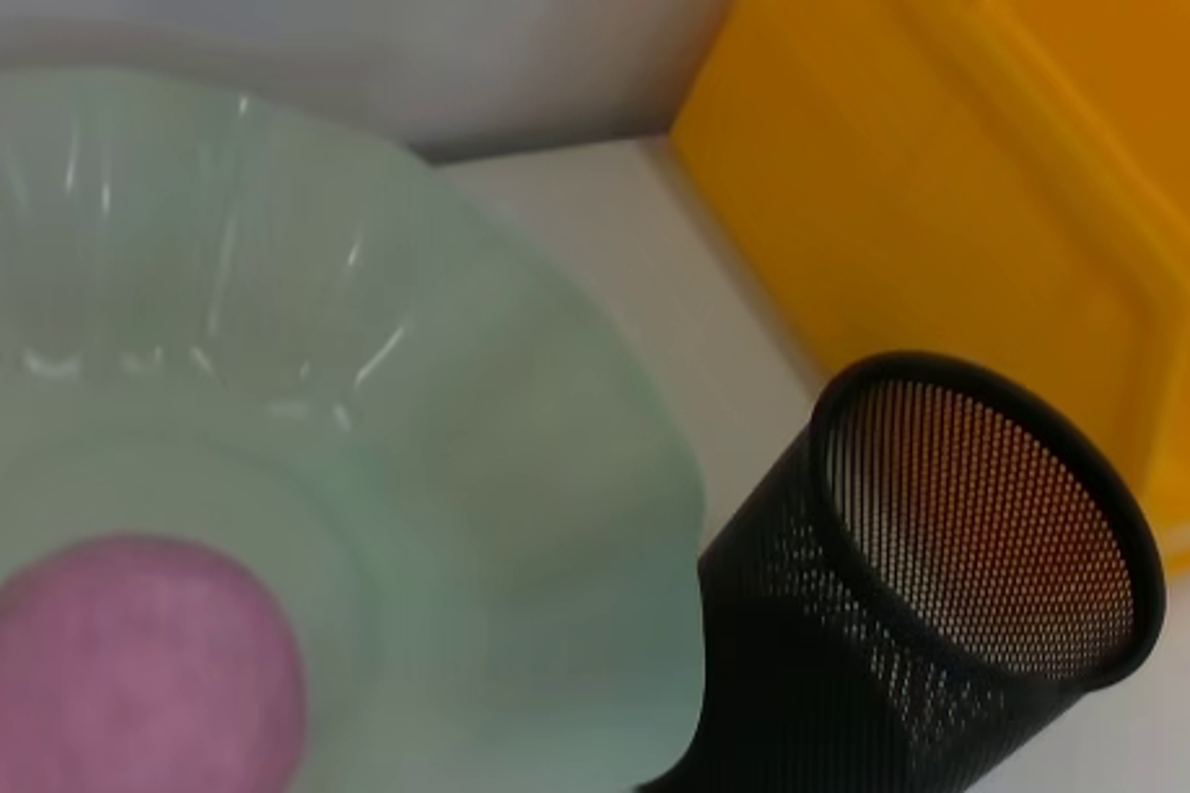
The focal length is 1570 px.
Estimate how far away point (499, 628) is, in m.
0.369
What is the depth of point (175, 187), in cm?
36.5
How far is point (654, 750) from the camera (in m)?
0.315
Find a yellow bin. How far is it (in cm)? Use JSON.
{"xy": [1002, 128], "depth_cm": 40.5}
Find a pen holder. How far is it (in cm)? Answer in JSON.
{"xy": [937, 574], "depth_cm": 37.5}
